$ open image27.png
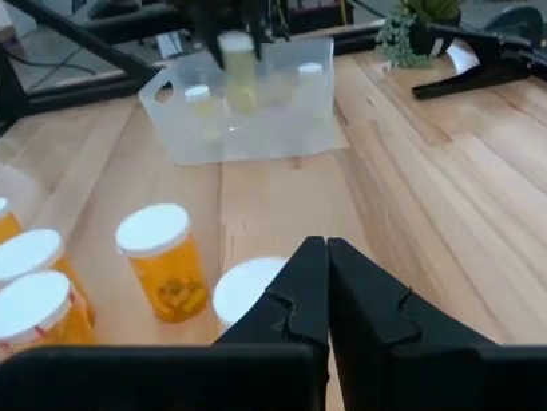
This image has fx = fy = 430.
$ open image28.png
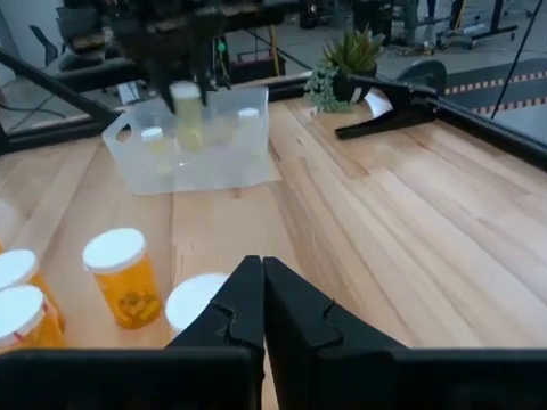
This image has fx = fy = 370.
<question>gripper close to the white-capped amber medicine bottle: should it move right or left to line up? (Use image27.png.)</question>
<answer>left</answer>
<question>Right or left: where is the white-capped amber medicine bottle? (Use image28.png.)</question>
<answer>left</answer>
